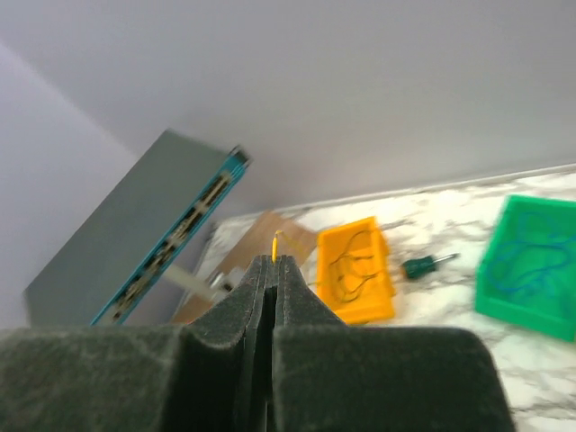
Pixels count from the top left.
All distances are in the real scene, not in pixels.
Now find how far the spot at pixel (314, 283) is from the spot at pixel (356, 102).
Answer:
36.5 centimeters
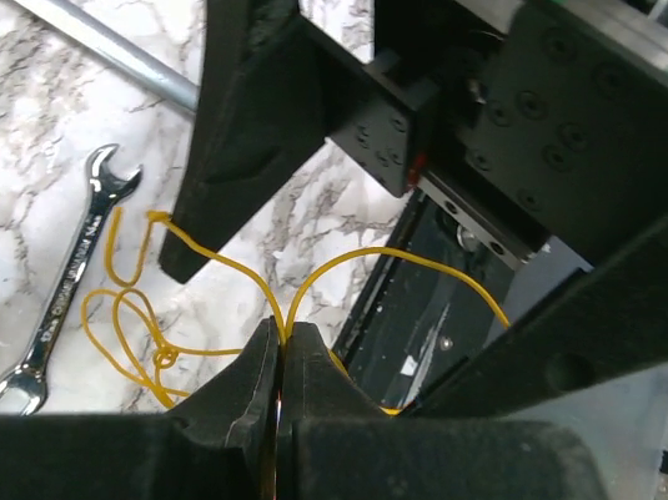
Now find how far the spot at pixel (259, 165) is from the spot at pixel (624, 397).
Answer:
60.4 centimeters
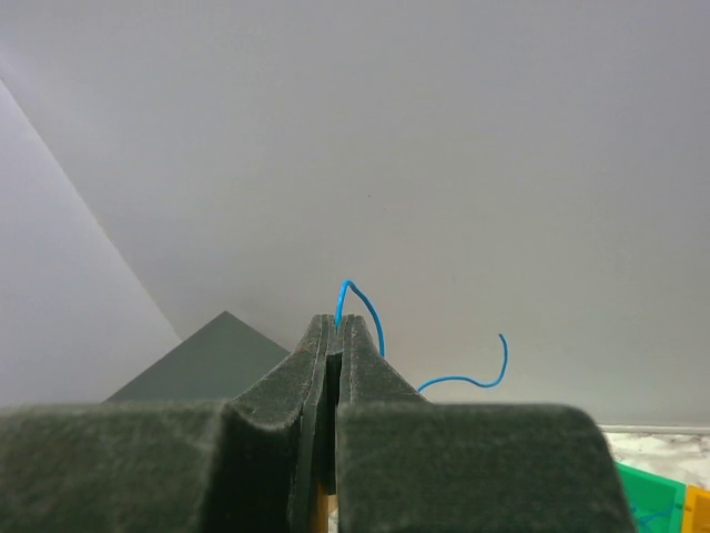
Now find how far the spot at pixel (533, 40) is from the spot at pixel (265, 420).
Answer:
56.1 centimeters
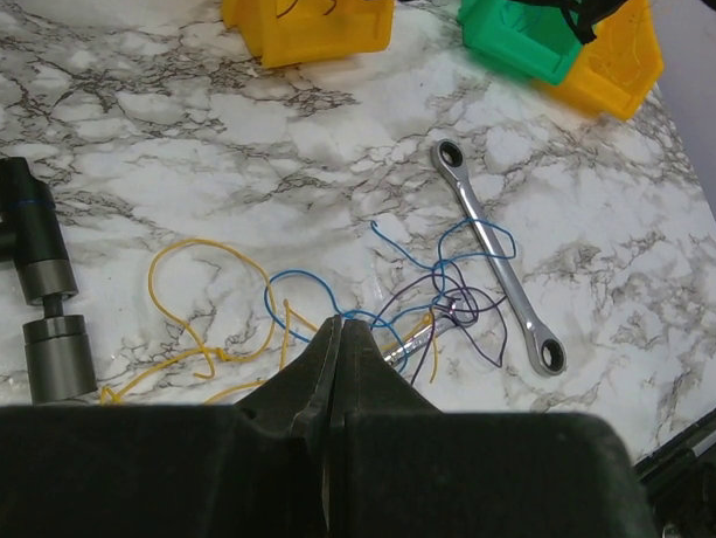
Now find how far the spot at pixel (279, 394) is from the spot at pixel (157, 233).
Answer:
23.3 centimeters
